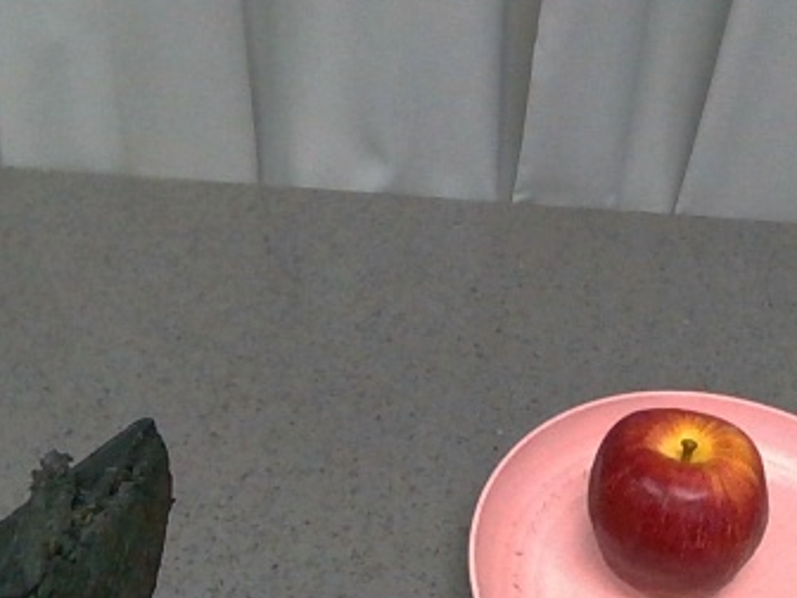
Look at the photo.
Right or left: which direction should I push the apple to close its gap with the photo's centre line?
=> Left
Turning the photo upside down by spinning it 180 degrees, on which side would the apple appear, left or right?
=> Left
